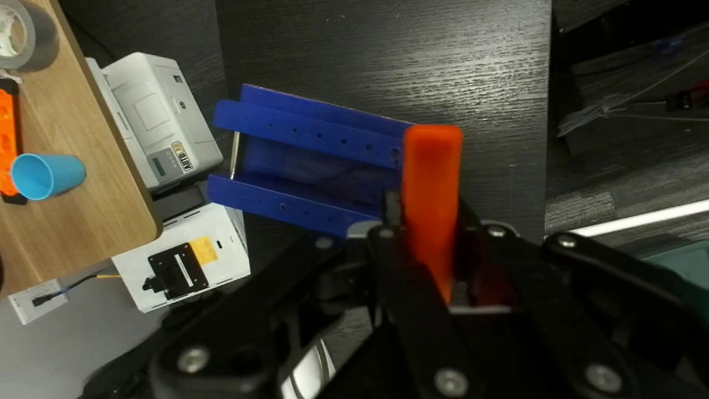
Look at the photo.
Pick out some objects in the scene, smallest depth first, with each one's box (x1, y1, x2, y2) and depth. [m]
- orange tool: [402, 125, 463, 303], 0.140 m
- roll of tape: [0, 0, 59, 71], 0.658 m
- blue plastic cup: [11, 154, 85, 201], 0.717 m
- orange tool: [0, 79, 27, 204], 0.738 m
- white box: [112, 203, 250, 313], 1.133 m
- white printer: [86, 53, 223, 192], 1.288 m

